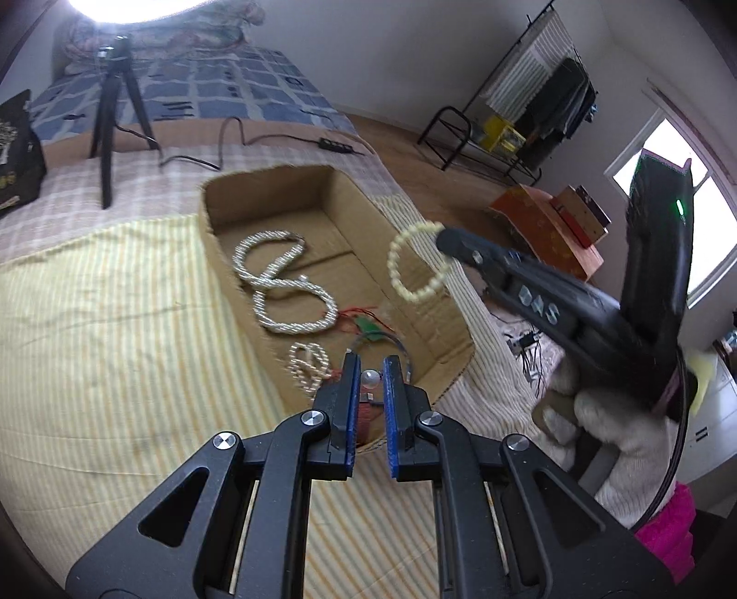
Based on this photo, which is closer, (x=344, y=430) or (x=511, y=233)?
(x=344, y=430)

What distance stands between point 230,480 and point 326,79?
1.785 meters

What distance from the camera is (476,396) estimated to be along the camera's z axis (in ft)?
1.001

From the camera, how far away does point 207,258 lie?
241 millimetres

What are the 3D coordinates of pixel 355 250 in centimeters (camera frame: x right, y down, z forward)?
(-1.6, -4.7, 32.9)

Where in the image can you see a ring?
(415, 261)

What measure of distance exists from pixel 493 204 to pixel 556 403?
64.83 inches

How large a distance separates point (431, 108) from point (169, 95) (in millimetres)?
1893

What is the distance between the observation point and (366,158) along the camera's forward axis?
19.76 inches

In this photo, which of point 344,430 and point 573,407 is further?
point 573,407

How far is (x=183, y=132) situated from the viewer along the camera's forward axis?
0.324 meters

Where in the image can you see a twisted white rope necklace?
[281, 286]

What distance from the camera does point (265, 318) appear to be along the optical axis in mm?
230

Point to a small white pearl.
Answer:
[370, 378]

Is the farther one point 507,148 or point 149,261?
point 507,148

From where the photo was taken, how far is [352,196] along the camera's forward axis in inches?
12.29

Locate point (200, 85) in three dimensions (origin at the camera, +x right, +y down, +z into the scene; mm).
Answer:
(-430, -523, 480)

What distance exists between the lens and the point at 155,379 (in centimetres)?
16.2

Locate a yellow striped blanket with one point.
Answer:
(115,346)

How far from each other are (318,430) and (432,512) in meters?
0.214

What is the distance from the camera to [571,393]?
0.377 feet

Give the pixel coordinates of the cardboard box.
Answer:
[212,231]
